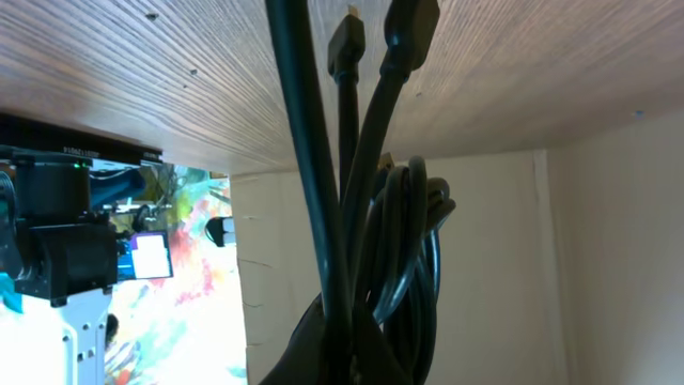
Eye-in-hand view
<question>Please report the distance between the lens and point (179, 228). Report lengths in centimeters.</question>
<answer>Maybe 245.2 cm.</answer>
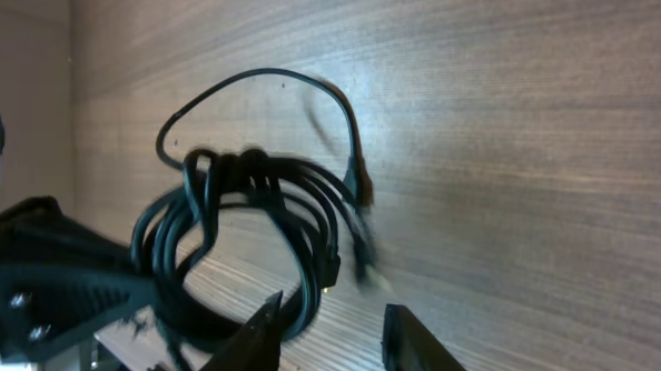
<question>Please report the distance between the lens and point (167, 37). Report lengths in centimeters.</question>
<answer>Maybe 53.7 cm.</answer>
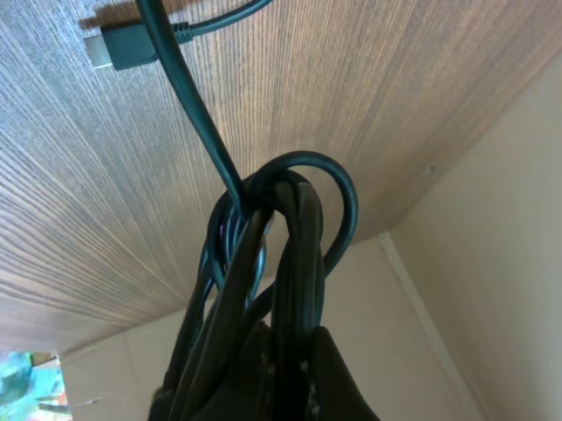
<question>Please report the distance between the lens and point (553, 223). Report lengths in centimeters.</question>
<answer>Maybe 49.1 cm.</answer>
